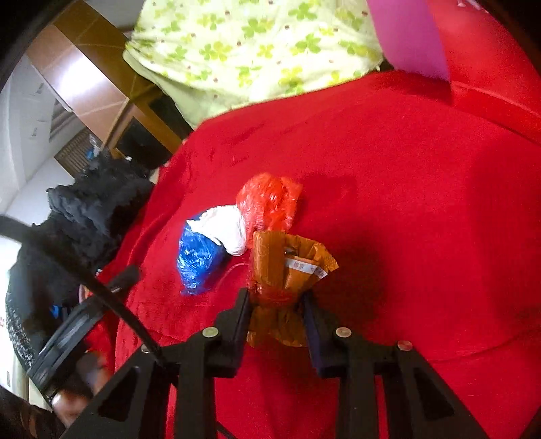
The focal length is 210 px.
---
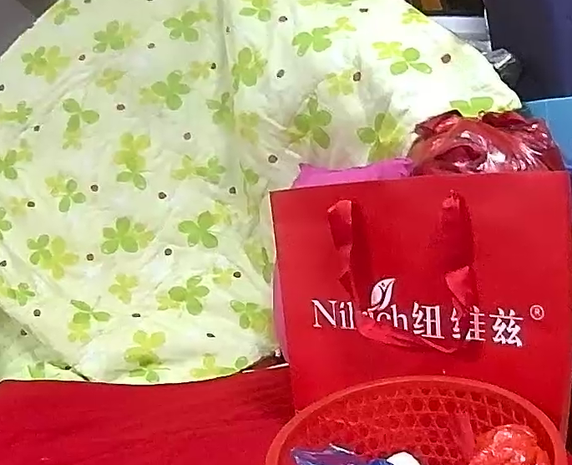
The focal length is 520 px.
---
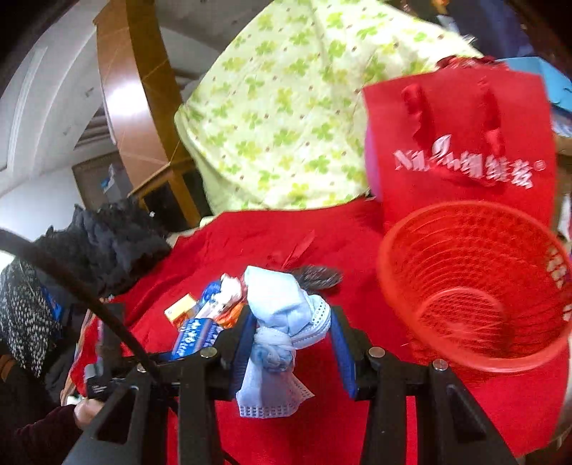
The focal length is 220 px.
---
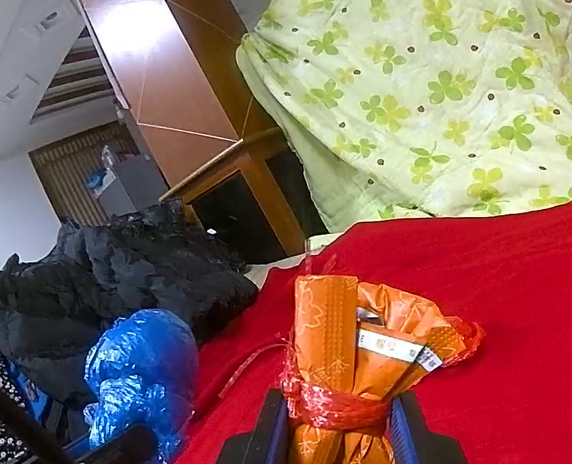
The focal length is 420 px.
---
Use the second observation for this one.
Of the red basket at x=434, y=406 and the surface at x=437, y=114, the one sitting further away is the surface at x=437, y=114.
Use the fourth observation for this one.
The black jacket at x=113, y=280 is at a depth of ninety-four centimetres.
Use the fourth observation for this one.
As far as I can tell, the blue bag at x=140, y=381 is twenty centimetres from the camera.
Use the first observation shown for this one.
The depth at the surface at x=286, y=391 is thirteen centimetres.
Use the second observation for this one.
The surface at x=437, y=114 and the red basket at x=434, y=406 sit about forty-six centimetres from each other.
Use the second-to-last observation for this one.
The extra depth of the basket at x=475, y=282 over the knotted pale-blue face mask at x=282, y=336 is thirteen centimetres.
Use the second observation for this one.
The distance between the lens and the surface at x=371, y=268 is fifty-six centimetres.
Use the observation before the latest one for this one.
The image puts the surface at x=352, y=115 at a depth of seventy-three centimetres.
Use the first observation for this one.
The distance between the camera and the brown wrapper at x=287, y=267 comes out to ten centimetres.
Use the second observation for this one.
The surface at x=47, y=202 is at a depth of one hundred twenty-three centimetres.
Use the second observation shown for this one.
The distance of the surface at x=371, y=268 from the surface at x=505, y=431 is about twenty-six centimetres.
